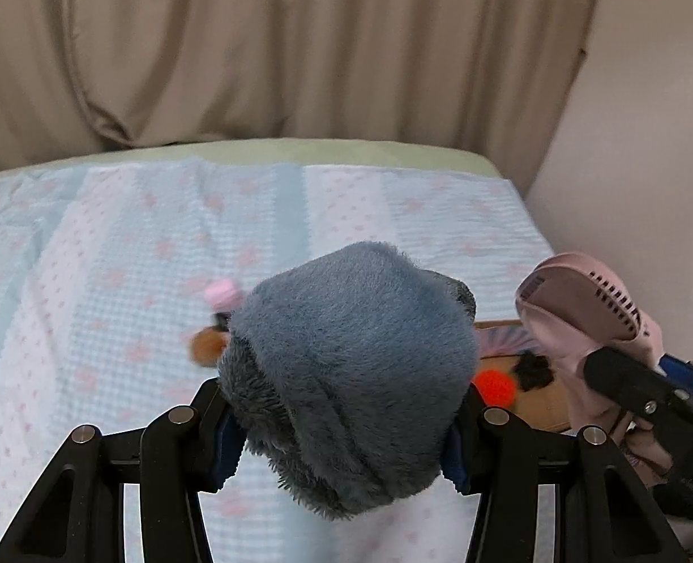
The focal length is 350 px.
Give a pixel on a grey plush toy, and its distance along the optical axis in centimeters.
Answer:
(351, 391), 8.0 centimeters

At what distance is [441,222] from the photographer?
2.355 ft

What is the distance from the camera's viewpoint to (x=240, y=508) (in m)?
0.355

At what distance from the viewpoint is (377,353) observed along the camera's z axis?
0.264 feet

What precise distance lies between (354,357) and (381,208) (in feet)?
2.217

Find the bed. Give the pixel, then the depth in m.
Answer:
[57, 283], 0.519 m

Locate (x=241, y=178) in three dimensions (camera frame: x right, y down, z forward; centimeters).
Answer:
(-24.3, -23.7, 75.8)

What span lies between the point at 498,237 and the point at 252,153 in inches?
24.63

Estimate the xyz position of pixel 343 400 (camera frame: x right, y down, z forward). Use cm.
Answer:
(-0.1, 2.9, 8.0)

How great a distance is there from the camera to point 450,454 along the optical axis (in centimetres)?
8.0

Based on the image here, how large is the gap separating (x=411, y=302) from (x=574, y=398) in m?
0.131

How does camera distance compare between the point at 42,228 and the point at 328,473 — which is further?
the point at 42,228

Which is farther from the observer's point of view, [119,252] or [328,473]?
[119,252]

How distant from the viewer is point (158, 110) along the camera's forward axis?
690mm

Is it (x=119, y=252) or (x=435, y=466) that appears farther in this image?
(x=119, y=252)

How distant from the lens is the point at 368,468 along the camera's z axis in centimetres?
8.4

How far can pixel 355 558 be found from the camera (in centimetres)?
32.8

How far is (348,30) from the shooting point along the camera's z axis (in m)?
0.646

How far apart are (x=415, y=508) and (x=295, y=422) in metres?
0.405
